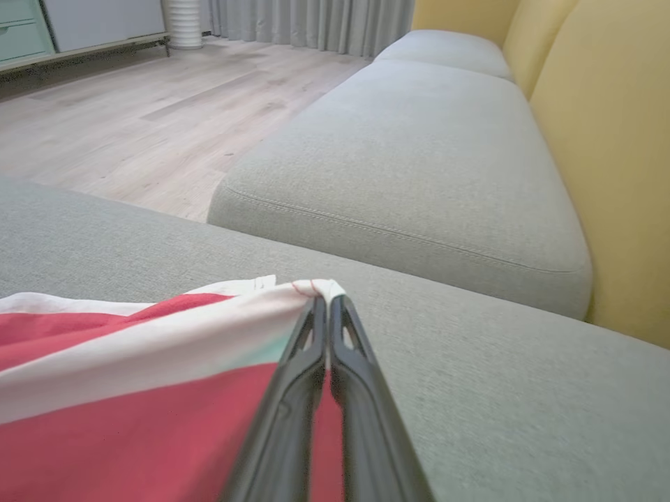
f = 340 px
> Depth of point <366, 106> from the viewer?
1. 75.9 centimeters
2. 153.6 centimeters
1.
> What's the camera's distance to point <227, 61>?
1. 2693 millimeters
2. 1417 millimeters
1.
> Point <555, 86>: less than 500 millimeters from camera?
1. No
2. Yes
1.
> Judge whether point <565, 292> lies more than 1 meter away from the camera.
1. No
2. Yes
1.
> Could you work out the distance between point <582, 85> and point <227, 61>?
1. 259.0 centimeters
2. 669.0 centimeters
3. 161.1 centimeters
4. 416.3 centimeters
1.
